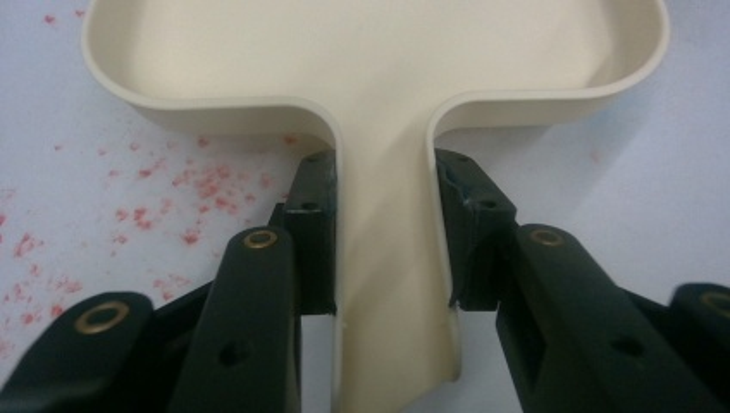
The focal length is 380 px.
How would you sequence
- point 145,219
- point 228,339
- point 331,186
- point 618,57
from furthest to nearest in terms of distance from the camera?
point 145,219
point 618,57
point 331,186
point 228,339

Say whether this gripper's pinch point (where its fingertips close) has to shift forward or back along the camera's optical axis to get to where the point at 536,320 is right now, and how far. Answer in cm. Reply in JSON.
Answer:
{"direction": "back", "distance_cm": 4.5}

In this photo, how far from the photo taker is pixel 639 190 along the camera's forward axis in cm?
13.5

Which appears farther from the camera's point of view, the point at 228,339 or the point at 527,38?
the point at 527,38

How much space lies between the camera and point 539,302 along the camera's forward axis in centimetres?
6.2

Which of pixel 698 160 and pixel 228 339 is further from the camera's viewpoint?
pixel 698 160

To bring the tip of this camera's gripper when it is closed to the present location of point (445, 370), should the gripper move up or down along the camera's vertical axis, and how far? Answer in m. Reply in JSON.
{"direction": "down", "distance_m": 0.047}

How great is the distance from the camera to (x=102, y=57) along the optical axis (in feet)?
0.35

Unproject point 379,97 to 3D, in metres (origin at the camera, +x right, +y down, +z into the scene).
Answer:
(0.005, -0.036, 0.123)

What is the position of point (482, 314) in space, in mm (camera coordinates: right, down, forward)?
(39, 36, 124)

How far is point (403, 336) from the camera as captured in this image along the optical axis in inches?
3.86

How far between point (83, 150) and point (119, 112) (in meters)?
0.02

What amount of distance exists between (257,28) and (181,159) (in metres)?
0.06

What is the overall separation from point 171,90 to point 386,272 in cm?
9.5

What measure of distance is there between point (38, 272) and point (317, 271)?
0.12 metres

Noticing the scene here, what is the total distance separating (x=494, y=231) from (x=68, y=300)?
0.15 metres

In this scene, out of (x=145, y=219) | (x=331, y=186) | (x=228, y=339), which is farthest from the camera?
(x=145, y=219)

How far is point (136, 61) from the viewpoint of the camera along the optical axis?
12.2 cm

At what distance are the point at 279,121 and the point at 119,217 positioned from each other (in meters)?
0.08

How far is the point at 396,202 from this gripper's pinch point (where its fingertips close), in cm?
0.6

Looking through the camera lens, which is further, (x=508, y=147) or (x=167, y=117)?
(x=508, y=147)

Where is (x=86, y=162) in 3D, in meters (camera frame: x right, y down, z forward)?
(-0.105, -0.017, 0.140)

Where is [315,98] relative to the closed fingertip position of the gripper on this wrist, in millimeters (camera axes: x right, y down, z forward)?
(-21, -32, 18)

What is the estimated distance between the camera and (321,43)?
131 mm

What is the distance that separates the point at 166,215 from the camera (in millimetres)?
136

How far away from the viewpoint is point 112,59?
0.11m

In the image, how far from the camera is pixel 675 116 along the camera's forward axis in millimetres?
139
